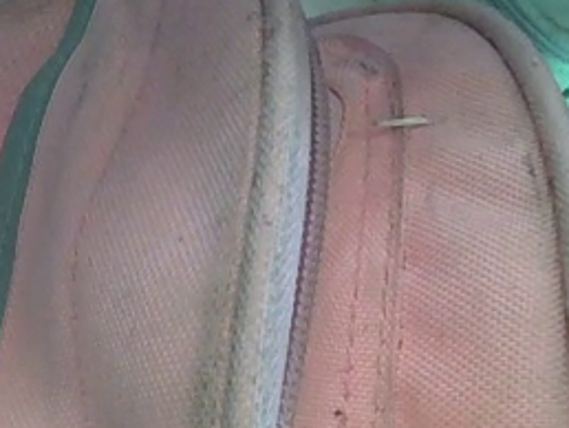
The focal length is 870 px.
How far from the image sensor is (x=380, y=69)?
0.450ft

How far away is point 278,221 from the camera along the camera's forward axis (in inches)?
4.07

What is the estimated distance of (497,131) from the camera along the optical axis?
12.6 centimetres

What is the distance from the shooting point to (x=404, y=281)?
0.115 meters

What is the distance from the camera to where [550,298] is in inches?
4.35

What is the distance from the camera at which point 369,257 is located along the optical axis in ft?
0.384

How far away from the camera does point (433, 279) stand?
115 mm

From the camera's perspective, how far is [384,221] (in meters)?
0.120

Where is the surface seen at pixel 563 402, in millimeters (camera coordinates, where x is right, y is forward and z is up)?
(33, 103, -22)

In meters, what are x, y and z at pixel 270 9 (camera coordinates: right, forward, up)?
(-0.002, 0.124, 0.028)

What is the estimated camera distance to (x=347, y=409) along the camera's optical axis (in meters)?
0.106
